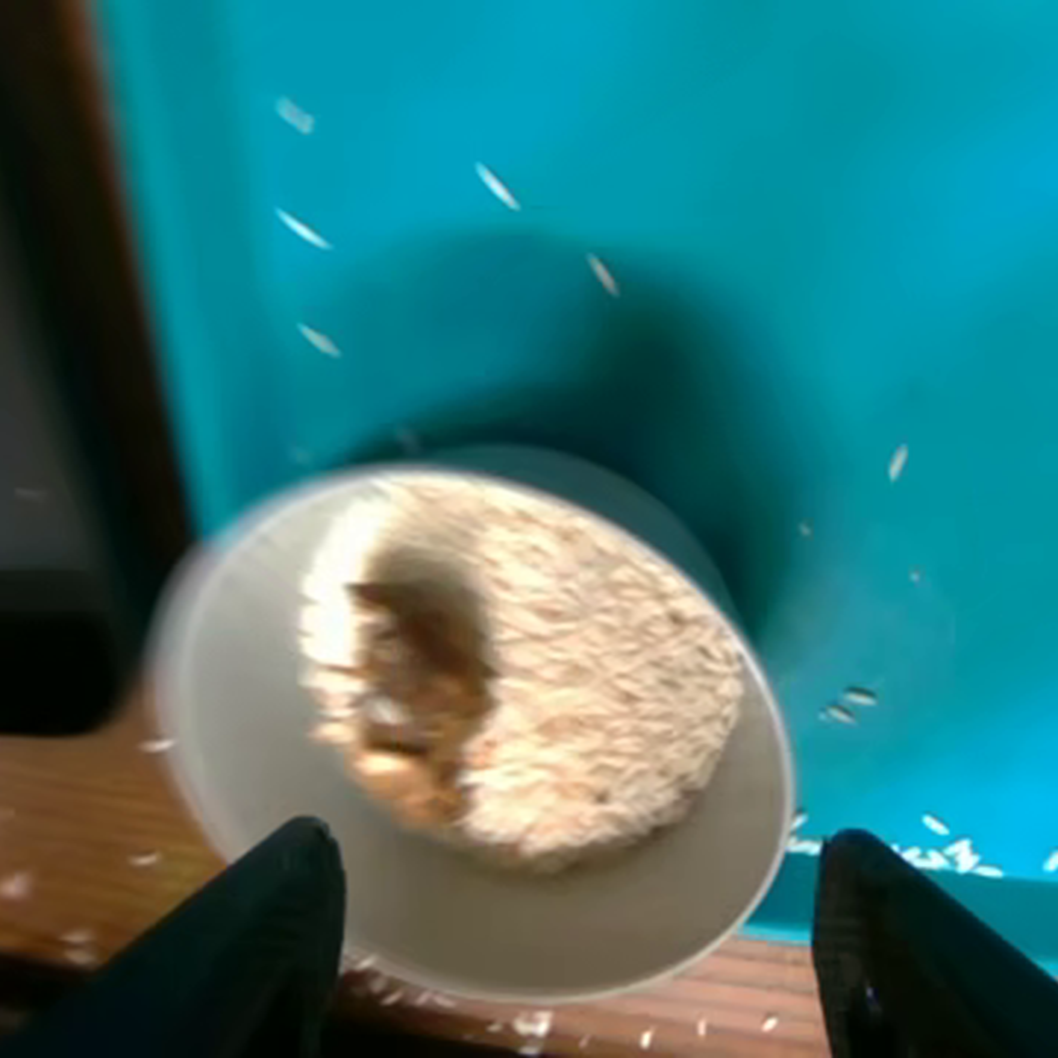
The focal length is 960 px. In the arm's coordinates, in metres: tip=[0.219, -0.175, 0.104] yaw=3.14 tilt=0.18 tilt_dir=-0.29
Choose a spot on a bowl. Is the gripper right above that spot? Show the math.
Bowl: pixel (477, 930)
Spot straight below the gripper: (661, 525)
Error right in the image ≈ -0.036 m
Error up in the image ≈ -0.097 m
Image right, in the arm's axes = (cos(yaw), sin(yaw)) = (cos(3.14), sin(3.14)) = (-1.000, 0.002)
Image up, in the arm's axes = (-sin(yaw), cos(yaw)) = (-0.002, -1.000)
Move = error right * image right + error up * image up = -0.036 * (-1.000, 0.002) + (-0.097) * (-0.002, -1.000) = (0.036, 0.097) m
Target = tip + move = (0.219, -0.175) + (0.036, 0.097) = (0.255, -0.078) m
Distance to move = sqrt(0.036^2 + 0.097^2) = 0.103 m
Lined up (within 0.02 m)? 0.103 >= 0.02, so no
